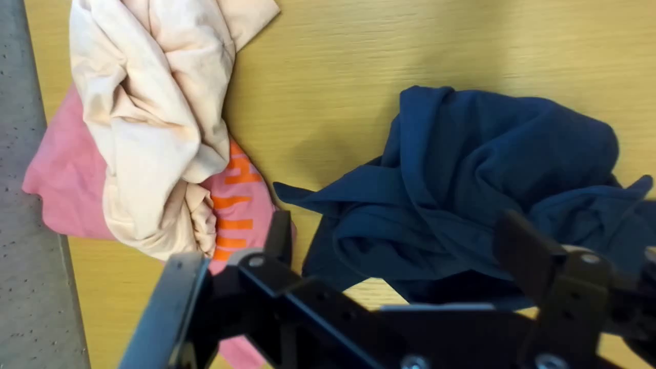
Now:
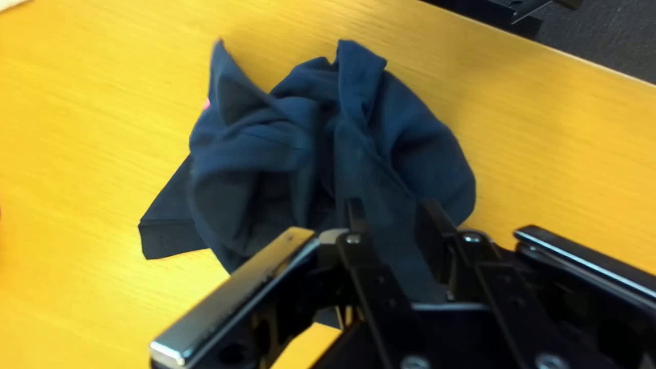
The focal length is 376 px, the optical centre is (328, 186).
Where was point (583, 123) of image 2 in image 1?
out of view
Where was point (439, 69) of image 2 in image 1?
out of view
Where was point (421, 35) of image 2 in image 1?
out of view
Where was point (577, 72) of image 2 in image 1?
out of view
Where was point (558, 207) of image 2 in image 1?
out of view
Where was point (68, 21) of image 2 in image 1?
[322, 23]
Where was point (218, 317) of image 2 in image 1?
on the gripper
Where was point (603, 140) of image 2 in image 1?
out of view
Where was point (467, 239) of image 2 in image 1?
on the gripper
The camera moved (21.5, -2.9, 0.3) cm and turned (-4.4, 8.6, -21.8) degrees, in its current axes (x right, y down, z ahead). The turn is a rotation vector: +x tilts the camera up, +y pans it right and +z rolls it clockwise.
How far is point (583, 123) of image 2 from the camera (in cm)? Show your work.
Same point in image 1: out of view, so can't triangulate
Estimated depth ~ 28.4 cm
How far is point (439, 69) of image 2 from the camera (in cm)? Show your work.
Same point in image 1: out of view, so can't triangulate
Estimated depth ~ 28.3 cm
